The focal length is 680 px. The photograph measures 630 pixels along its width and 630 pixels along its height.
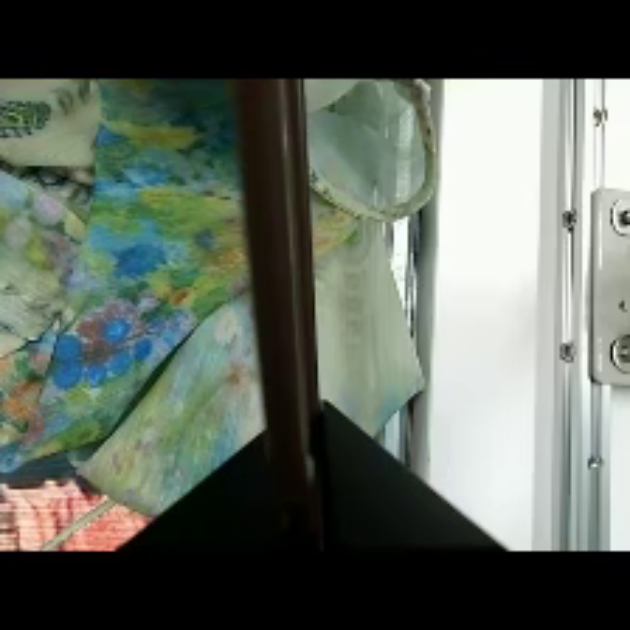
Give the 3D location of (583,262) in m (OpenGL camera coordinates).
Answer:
(0.152, 0.033, -0.355)

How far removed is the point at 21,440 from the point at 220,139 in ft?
0.443

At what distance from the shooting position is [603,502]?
13.61 inches

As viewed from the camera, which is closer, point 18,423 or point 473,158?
point 18,423

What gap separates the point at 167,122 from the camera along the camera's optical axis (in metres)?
0.260

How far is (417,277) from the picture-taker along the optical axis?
328 millimetres

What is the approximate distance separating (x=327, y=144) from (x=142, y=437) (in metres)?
0.147

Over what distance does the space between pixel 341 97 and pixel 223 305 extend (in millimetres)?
121

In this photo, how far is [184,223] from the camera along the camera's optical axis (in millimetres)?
253

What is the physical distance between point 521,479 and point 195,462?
0.569 feet

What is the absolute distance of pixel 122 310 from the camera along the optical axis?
0.795 feet

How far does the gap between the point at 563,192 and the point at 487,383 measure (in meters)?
0.113

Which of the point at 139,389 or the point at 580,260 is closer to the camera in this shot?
the point at 139,389

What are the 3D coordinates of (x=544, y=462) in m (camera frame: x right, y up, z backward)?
(0.126, -0.069, -0.341)

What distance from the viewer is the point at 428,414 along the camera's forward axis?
0.322m

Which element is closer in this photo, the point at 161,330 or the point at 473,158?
the point at 161,330

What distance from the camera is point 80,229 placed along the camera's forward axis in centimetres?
25.1

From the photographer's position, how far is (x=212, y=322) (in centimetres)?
24.4

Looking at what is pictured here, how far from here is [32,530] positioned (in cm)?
25.4

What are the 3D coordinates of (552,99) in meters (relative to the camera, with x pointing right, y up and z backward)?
(0.139, 0.121, -0.362)

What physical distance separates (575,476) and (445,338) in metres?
0.100
